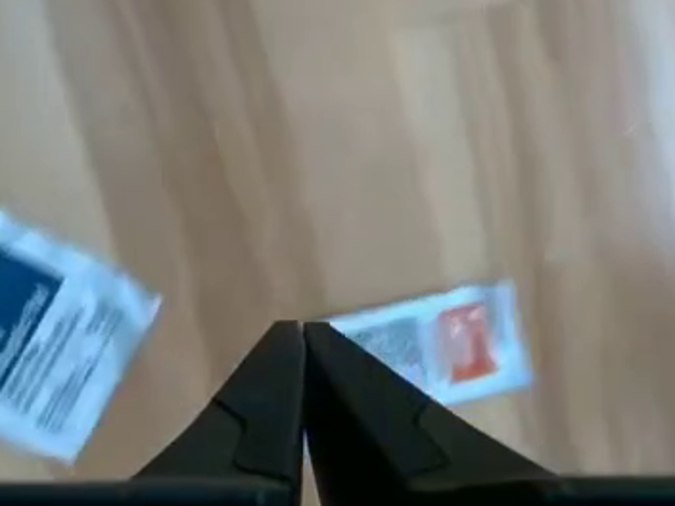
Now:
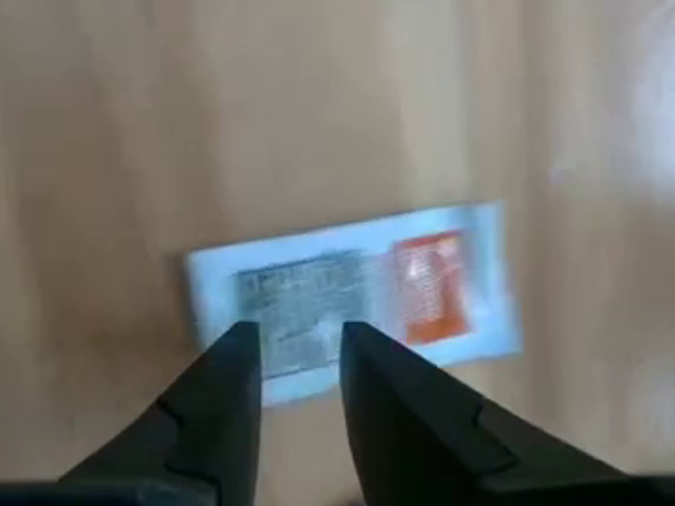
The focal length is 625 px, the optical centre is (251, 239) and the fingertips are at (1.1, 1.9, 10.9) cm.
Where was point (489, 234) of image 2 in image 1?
[505, 303]
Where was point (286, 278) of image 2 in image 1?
[369, 339]
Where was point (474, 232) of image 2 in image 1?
[494, 302]
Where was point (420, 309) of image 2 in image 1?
[461, 357]
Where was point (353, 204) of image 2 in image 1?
[411, 286]
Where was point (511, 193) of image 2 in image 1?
[518, 273]
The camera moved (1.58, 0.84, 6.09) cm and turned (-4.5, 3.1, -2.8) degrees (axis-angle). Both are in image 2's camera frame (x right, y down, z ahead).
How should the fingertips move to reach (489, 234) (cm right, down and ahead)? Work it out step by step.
In image 1: (505, 303)
Lens distortion: small
With the camera's turn undone = (505, 303) rotated by (4.5, -3.1, 2.8) degrees = (463, 264)
Shift in y = 264 - 234 = 30 px
Pixels from centre = 264 - 239 = 25 px
Depth = (focal length * move down - pixels from centre * move ahead) / shift = (625 * 0.84 - 25 * 6.09) / 30 = (525 - 152.25) / 30 = 372.75 / 30 = 12.4 cm
Right of the camera = (x - centre x) * depth / focal length = (489 - 251) * 12.4 / 625 = 4.7 cm
Down from the camera = (y - centre y) * depth / focal length = (234 - 239) * 12.4 / 625 = -0.1 cm
From the fingertips = (right, down, depth) - fingertips = (4.7, -0.1, 12.4) - (1.1, 1.9, 10.9) = (3.6, -2.0, 1.5) cm
Between the fingers? no
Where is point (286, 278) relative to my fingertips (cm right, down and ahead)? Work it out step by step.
In image 1: (369, 339)
Lens distortion: small
With the camera's turn undone = (369, 339) rotated by (4.5, -3.1, 2.8) degrees = (330, 293)
Shift in x = 330 - 286 = 44 px
Pixels from centre = 330 - 251 = 79 px
Depth = (focal length * move right - pixels from centre * move ahead) / shift = (625 * 1.58 - 79 * 6.09) / 44 = (987.5 - 481.11) / 44 = 506.39 / 44 = 11.5 cm
Right of the camera = (x - centre x) * depth / focal length = (286 - 251) * 11.5 / 625 = 0.6 cm
Down from the camera = (y - centre y) * depth / focal length = (278 - 239) * 11.5 / 625 = 0.7 cm
From the fingertips = (right, down, depth) - fingertips = (0.6, 0.7, 11.5) - (1.1, 1.9, 10.9) = (-0.5, -1.2, 0.6) cm
Between the fingers? maybe
